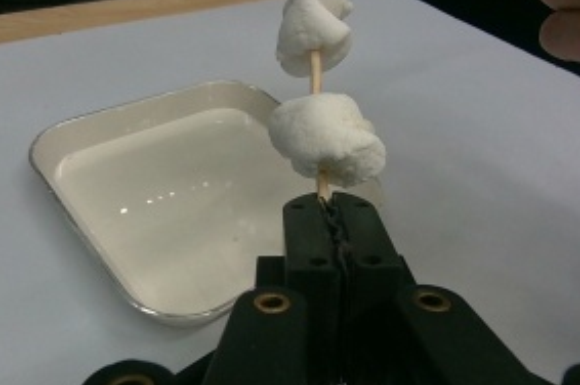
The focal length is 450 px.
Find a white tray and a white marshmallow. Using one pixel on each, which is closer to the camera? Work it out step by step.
White tray: pixel (162, 170), depth ≈ 25.7 cm
White marshmallow: pixel (320, 132), depth ≈ 11.8 cm
Comparison: 11.8 < 25.7
Answer: white marshmallow
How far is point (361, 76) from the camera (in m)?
0.376
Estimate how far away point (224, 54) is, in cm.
37.1
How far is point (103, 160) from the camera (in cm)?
25.6
